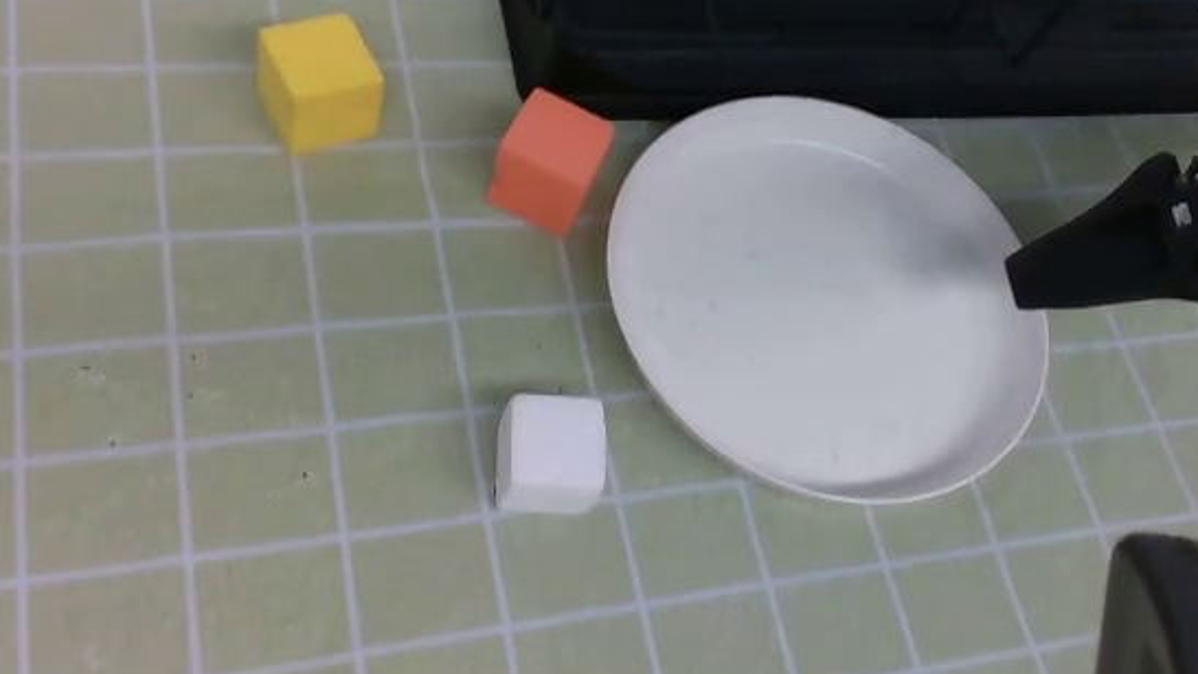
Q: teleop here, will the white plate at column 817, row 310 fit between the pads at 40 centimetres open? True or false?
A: True
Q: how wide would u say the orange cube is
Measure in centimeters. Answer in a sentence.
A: The width of the orange cube is 4.0 centimetres.
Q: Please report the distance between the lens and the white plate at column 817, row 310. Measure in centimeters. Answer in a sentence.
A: The camera depth at the white plate at column 817, row 310 is 57.2 centimetres.
